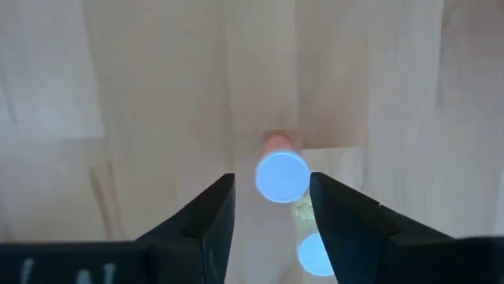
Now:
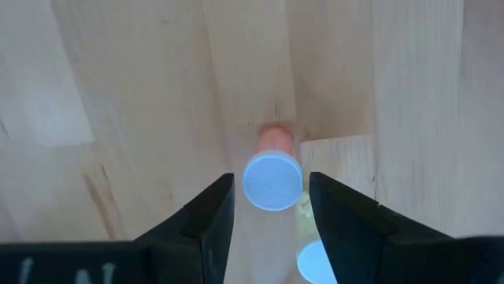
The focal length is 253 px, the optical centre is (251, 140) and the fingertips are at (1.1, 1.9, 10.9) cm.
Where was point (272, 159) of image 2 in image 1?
[284, 156]
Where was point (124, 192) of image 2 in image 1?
[128, 187]
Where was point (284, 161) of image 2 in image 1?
[294, 158]
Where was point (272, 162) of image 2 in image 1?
[283, 159]
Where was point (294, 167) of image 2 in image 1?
[302, 164]
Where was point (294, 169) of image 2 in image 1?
[303, 166]
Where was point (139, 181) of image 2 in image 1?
[144, 178]
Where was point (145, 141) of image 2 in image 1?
[154, 139]
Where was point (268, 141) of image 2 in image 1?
[272, 145]
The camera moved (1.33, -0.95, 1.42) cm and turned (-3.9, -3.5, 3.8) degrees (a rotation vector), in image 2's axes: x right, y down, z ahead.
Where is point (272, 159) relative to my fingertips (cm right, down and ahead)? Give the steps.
In image 1: (284, 156)
Lens distortion: small
Without the rotation = (284, 156) rotated by (3.9, 3.5, -3.8) degrees = (300, 136)
Disparity in x = 300 - 272 = 28 px
Pixels from centre = 300 - 251 = 49 px
Depth = (focal length · move right - pixels from centre · move ahead) / disparity = (253 · 1.33 - 49 · 1.42) / 28 = (336.49 - 69.58) / 28 = 266.91 / 28 = 9.5 cm
Right of the camera = (x - centre x) · depth / focal length = (272 - 251) · 9.5 / 253 = 0.8 cm
Down from the camera = (y - centre y) · depth / focal length = (159 - 140) · 9.5 / 253 = 0.7 cm
Offset = (right, down, depth) - fingertips = (0.8, 0.7, 9.5) - (1.1, 1.9, 10.9) = (-0.3, -1.2, -1.4) cm
Is that point where the fingertips would close? maybe
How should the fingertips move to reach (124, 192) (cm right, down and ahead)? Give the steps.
In image 1: (128, 187)
Lens distortion: small
Without the rotation = (128, 187) rotated by (3.9, 3.5, -3.8) degrees = (150, 176)
Disparity in x = 150 - 124 = 26 px
Pixels from centre = 150 - 251 = -101 px
Depth = (focal length · move right - pixels from centre · move ahead) / disparity = (253 · 1.33 - (-101) · 1.42) / 26 = (336.49 - (-143.42)) / 26 = 479.91 / 26 = 18.5 cm
Right of the camera = (x - centre x) · depth / focal length = (124 - 251) · 18.5 / 253 = -9.3 cm
Down from the camera = (y - centre y) · depth / focal length = (192 - 140) · 18.5 / 253 = 3.8 cm
Offset = (right, down, depth) - fingertips = (-9.3, 3.8, 18.5) - (1.1, 1.9, 10.9) = (-10.4, 1.9, 7.6) cm
Is that point where the fingertips would close? no
